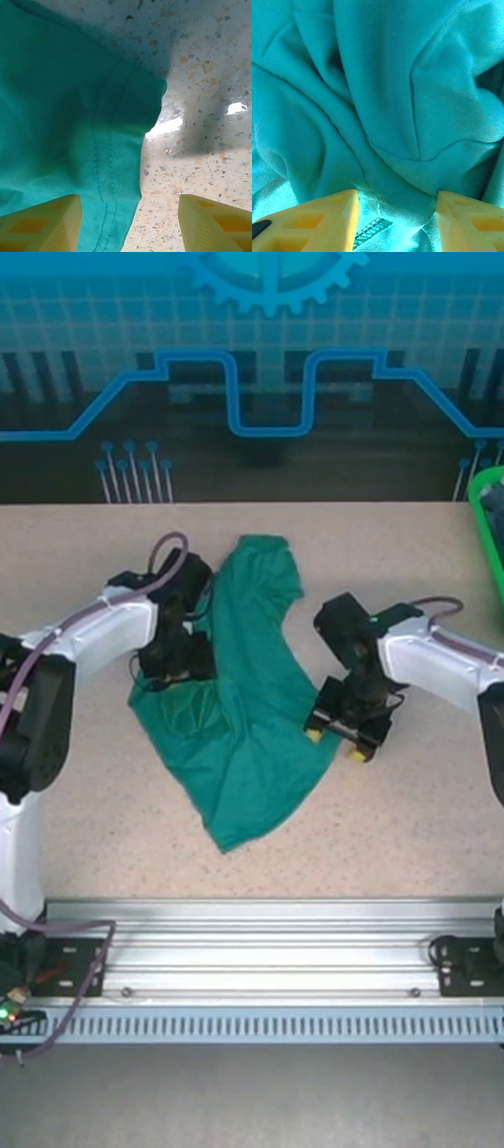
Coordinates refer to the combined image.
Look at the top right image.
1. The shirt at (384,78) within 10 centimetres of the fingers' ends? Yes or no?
yes
